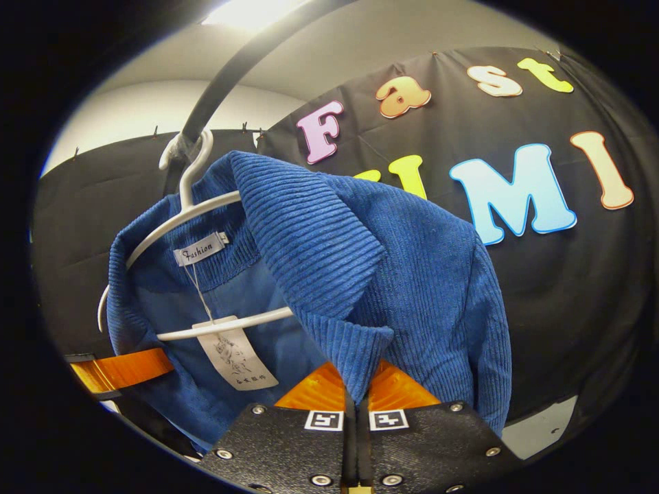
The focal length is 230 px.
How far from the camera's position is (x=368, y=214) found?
142 mm

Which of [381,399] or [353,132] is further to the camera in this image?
[353,132]

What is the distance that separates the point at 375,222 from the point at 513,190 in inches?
26.30

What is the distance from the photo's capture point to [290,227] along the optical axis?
107mm

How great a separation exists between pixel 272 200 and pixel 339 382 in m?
0.112

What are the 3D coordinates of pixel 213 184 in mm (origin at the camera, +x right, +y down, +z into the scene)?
(-85, -51, 139)

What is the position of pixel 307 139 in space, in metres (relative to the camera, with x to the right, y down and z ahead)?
(-0.124, -0.613, 0.993)

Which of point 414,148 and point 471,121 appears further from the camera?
point 414,148

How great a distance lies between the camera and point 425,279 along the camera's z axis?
0.136 metres

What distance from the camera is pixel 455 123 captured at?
0.584 metres

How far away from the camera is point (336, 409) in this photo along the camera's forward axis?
0.071 meters

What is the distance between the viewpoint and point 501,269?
53.9 centimetres

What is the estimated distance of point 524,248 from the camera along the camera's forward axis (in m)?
0.484

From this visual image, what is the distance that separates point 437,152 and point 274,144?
0.894 meters

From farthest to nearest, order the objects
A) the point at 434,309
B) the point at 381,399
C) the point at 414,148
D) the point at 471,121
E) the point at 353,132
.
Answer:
the point at 353,132 → the point at 414,148 → the point at 471,121 → the point at 434,309 → the point at 381,399

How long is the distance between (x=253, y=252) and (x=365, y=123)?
91.7cm

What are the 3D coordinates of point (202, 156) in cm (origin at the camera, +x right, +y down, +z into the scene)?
(-10.5, -8.3, 14.4)

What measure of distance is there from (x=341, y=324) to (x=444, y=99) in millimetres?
932

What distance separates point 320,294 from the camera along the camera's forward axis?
0.104 m

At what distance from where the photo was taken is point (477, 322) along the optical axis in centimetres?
12.6

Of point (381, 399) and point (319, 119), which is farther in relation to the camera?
point (319, 119)

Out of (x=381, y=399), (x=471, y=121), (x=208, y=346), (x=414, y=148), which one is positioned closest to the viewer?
(x=381, y=399)

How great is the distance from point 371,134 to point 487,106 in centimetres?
50.5
